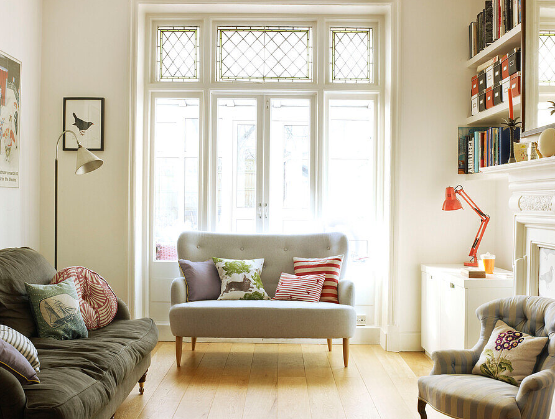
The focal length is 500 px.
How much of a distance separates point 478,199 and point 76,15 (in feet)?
12.0

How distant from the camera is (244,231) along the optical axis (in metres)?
4.38

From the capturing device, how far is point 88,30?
13.5ft

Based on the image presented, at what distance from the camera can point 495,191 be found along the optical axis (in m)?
4.08

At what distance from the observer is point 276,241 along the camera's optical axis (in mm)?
4125

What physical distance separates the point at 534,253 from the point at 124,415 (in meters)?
2.50

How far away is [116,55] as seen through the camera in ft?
13.5

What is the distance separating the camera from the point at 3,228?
3.54 meters

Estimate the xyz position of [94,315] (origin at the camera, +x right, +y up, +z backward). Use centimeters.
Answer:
(-109, -63, -295)

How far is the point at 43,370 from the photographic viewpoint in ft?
7.20

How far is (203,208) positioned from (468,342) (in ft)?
7.57

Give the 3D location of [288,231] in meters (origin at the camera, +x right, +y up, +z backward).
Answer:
(0.09, -0.19, -4.39)

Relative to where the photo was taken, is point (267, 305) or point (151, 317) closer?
point (267, 305)

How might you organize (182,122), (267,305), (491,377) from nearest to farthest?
(491,377) < (267,305) < (182,122)

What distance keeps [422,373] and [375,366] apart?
0.34m

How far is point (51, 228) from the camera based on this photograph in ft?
13.5

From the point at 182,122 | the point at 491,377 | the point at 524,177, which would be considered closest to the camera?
the point at 491,377

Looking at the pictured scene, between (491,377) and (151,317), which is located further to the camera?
(151,317)

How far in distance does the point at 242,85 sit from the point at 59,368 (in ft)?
9.30

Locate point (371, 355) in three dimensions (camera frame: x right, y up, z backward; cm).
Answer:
(74, -115, -399)

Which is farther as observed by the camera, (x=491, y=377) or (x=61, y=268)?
(x=61, y=268)

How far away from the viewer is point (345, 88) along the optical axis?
14.2 ft

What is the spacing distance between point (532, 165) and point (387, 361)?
1.87 m
